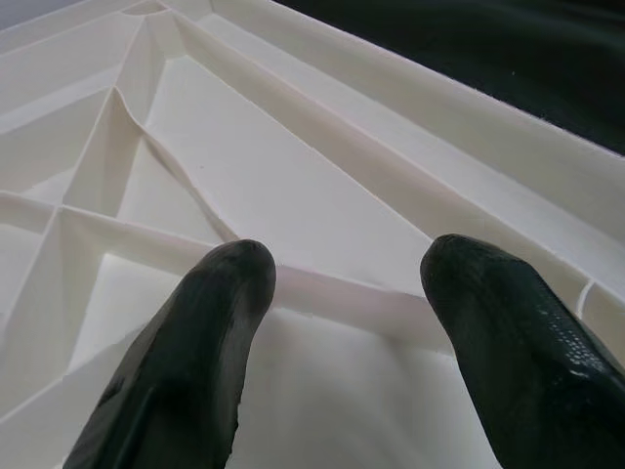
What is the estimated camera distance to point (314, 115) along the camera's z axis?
189mm

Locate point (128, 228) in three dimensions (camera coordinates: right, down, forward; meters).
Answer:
(-0.070, -0.001, 0.146)

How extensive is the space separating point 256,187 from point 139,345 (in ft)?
0.383

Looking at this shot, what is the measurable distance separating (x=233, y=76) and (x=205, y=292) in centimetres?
18.3

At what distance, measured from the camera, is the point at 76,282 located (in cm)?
13.9

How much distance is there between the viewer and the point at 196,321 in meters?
0.064

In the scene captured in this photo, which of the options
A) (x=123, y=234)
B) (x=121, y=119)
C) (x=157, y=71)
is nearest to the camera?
(x=123, y=234)

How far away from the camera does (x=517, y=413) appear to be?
0.063 meters

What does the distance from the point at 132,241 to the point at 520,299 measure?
133 millimetres

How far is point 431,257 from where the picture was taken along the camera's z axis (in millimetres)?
94

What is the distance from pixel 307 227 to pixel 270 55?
0.443 feet

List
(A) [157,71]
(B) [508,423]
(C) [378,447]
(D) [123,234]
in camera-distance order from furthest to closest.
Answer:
(A) [157,71]
(D) [123,234]
(C) [378,447]
(B) [508,423]

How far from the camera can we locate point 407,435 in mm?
106

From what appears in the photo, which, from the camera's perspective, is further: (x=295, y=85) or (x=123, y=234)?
(x=295, y=85)

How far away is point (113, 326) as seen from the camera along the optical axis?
132 mm

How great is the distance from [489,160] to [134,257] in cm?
14.7

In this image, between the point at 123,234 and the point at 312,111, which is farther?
the point at 312,111

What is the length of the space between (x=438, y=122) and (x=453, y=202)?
5.2 centimetres

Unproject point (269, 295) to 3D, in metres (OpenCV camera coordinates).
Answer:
(-0.011, 0.015, 0.093)

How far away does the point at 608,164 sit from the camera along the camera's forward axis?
131 millimetres

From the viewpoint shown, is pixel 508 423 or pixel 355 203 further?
pixel 355 203

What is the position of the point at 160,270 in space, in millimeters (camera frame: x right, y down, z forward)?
(-58, 14, 145)

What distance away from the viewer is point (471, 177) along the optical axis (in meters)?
0.157
